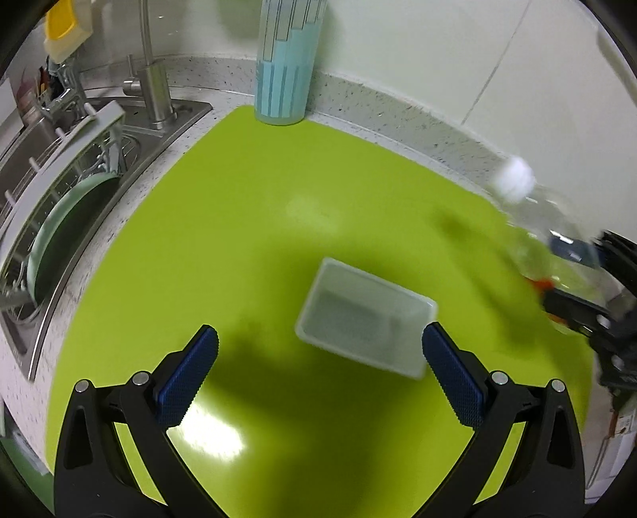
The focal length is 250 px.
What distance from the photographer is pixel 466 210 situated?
0.247 metres

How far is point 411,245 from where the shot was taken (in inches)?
8.19

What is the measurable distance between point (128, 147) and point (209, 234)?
196 millimetres

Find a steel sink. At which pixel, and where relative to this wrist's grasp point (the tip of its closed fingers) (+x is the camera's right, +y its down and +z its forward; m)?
[130, 174], offset (-0.196, -0.122, 0.059)

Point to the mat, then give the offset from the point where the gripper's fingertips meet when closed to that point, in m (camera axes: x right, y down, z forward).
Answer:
[259, 222], offset (-0.047, -0.063, 0.061)

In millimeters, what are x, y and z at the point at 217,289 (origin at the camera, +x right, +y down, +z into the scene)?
(-71, 23, 162)

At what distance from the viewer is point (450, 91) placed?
199mm

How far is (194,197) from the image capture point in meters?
0.191

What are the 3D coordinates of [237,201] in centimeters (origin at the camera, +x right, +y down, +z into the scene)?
(-6.9, -4.8, 19.7)

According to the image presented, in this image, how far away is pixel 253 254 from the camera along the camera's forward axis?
7.02 inches

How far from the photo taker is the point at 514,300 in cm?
20.4

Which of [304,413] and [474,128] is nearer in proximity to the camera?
[304,413]

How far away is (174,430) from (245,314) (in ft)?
0.330

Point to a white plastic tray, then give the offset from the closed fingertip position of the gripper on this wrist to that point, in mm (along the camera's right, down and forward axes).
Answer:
(366,314), offset (36, 6, 42)

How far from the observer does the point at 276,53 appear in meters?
0.172

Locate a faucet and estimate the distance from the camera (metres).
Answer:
(153, 80), 0.178 metres

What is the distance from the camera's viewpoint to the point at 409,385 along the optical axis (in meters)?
0.153

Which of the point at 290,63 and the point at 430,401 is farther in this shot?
the point at 290,63

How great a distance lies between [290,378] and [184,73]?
1.419 ft

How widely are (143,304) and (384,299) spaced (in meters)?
0.183

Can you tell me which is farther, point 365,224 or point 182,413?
point 365,224

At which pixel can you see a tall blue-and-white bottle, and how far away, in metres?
[287,64], 0.185 metres
